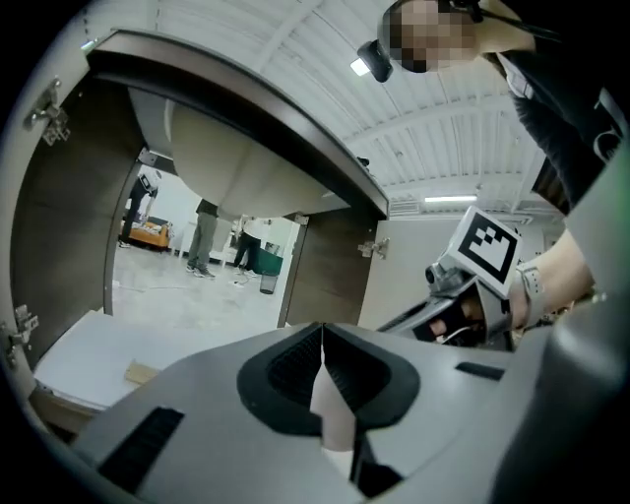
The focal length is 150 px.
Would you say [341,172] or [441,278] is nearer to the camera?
[441,278]

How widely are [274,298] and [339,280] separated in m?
1.416

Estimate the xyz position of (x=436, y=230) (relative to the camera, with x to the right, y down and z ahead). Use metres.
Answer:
(0.291, -0.049, 0.304)

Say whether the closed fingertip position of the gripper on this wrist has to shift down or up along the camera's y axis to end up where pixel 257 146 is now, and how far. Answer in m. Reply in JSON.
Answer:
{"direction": "up", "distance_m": 0.241}

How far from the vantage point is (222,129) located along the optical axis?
0.187m

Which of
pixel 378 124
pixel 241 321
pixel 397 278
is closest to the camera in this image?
pixel 397 278

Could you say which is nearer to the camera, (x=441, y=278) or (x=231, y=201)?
(x=441, y=278)

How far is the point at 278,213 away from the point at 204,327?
805mm

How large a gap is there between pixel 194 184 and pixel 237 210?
0.133 meters

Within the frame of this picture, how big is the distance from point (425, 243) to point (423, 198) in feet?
13.689

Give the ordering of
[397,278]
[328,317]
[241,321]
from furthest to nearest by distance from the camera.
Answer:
[241,321] > [328,317] > [397,278]

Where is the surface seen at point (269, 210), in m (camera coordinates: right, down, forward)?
(-0.132, -0.114, 0.396)

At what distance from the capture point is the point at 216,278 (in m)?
1.848

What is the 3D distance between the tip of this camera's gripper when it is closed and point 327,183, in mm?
254

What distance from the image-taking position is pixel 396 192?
10.691 feet

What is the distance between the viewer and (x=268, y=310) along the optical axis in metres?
1.279

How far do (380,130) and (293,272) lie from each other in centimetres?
251.9

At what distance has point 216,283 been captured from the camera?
157.7cm

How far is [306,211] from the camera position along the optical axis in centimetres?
69.3

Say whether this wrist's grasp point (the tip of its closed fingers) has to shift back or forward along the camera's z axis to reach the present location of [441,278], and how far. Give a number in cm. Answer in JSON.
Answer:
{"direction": "forward", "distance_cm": 2.3}

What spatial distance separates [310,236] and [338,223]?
161 millimetres

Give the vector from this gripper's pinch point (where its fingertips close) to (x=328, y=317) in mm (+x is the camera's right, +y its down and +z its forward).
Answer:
(32, 181, 388)

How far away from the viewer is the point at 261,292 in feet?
5.976

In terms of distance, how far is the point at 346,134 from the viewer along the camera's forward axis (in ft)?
7.398

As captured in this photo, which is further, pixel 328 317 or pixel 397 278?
pixel 328 317

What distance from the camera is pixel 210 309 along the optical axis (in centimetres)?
91.3

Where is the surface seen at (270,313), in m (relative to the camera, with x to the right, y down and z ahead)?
(-0.412, 0.553, 1.227)
